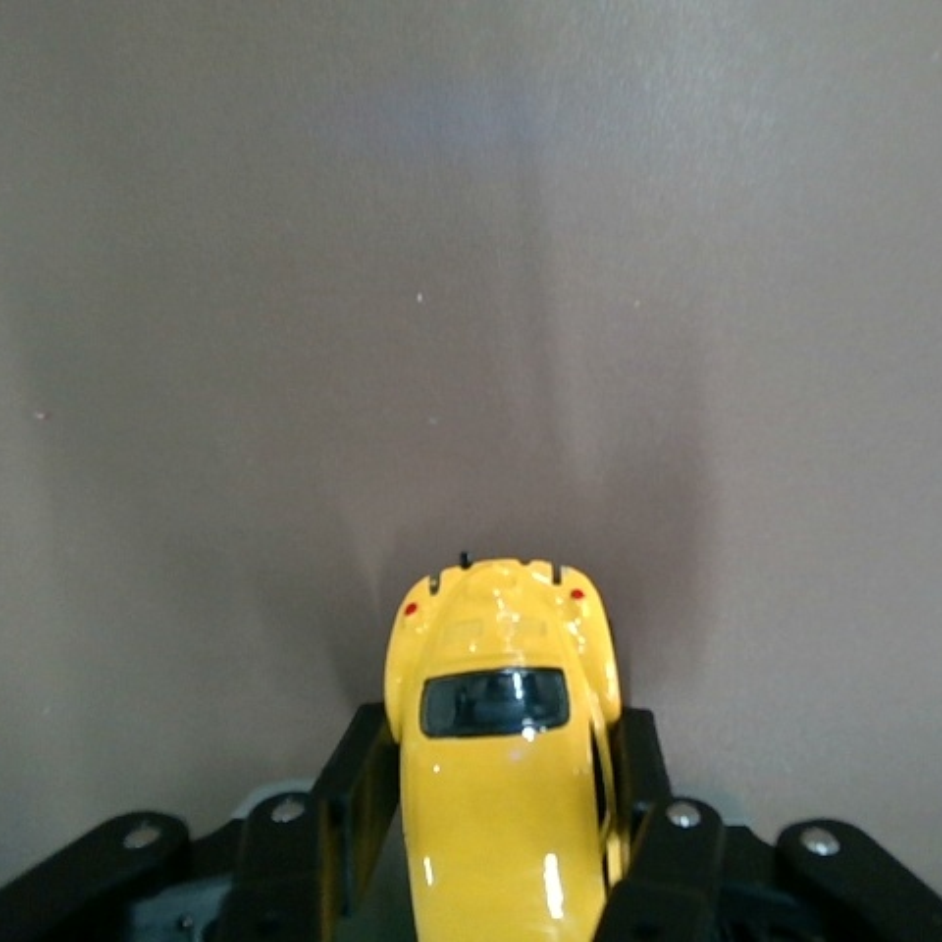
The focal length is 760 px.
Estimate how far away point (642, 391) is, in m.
0.158
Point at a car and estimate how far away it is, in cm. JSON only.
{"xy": [509, 758], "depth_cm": 13.2}
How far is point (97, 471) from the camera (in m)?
0.160
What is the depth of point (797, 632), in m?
0.163
